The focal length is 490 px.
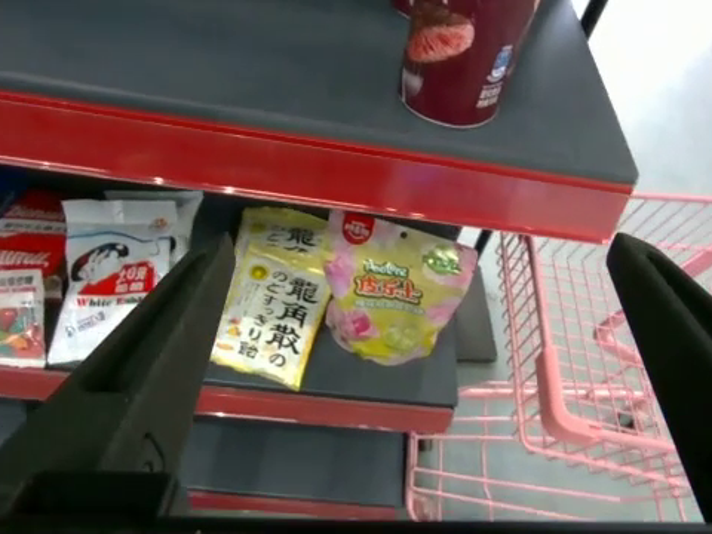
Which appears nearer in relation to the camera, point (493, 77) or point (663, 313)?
point (663, 313)

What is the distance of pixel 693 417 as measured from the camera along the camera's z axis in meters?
0.087

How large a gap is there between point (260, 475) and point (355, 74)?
2.735ft

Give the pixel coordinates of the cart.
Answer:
(552,341)

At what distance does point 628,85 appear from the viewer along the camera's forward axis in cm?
234.4

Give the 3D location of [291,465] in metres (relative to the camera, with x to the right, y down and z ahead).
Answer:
(-0.127, 0.386, 0.944)

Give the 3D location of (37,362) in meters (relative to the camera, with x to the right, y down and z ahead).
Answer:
(-0.389, 0.117, 0.606)

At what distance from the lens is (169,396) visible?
90mm

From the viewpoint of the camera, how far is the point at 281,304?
656mm

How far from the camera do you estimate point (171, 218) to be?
0.684 metres

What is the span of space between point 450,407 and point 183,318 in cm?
59.4

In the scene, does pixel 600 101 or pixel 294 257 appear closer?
pixel 600 101

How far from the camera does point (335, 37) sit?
1.098 feet

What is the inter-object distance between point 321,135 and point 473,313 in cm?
110.3

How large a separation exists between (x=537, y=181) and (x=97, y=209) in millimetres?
603

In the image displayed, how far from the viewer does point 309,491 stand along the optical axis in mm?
925

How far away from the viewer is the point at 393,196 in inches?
11.40

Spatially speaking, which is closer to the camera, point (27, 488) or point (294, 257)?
point (27, 488)
